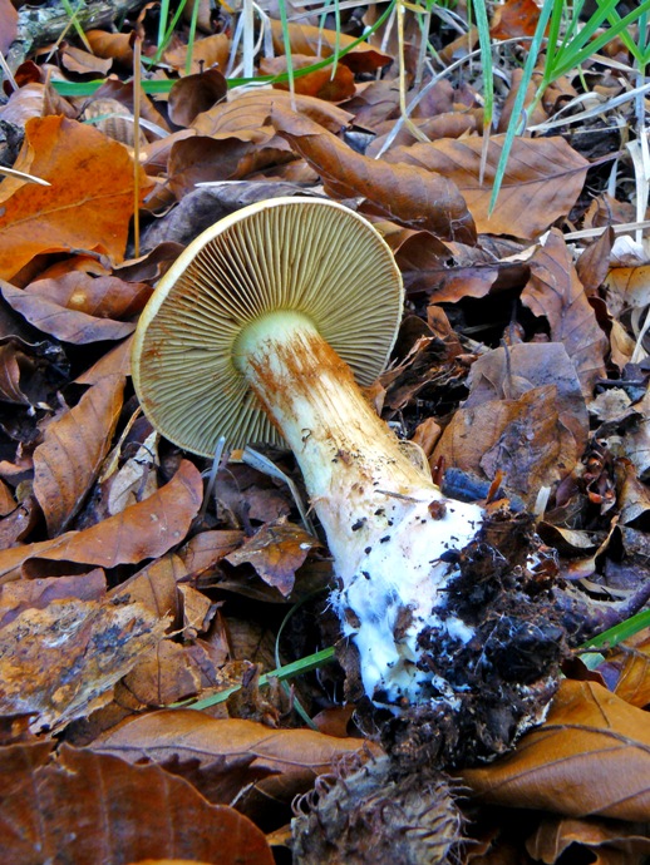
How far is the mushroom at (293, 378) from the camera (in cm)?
23.7
